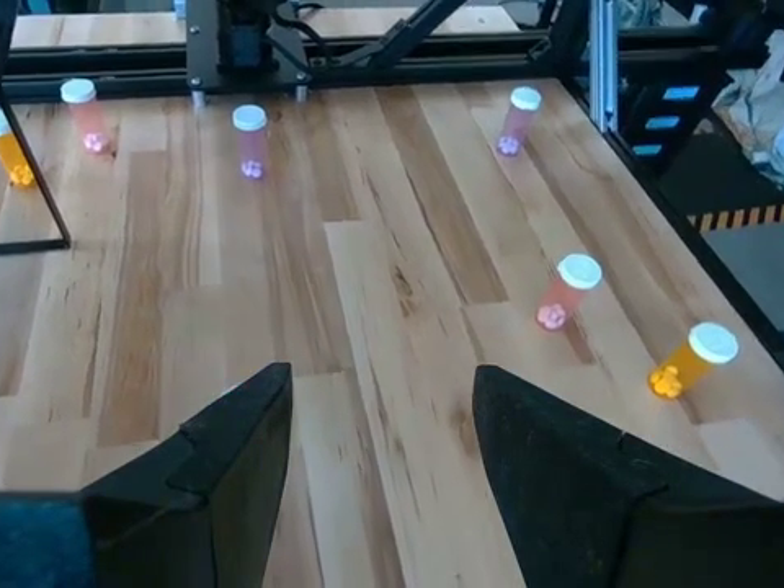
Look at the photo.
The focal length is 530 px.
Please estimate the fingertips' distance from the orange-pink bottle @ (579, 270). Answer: ~0.293 m
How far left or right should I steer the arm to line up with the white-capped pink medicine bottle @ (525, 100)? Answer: right: 0.153 m
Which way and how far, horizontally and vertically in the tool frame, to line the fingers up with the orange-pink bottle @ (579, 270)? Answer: right: 0.148 m, then down: 0.049 m
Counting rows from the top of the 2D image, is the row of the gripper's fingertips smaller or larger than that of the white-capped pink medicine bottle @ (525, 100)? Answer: larger
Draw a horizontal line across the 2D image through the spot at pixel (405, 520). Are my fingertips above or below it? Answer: above
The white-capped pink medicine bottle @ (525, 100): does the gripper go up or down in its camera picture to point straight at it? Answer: up
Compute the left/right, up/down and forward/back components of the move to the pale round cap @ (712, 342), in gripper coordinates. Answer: right: 0.220 m, then down: 0.083 m, then forward: 0.205 m
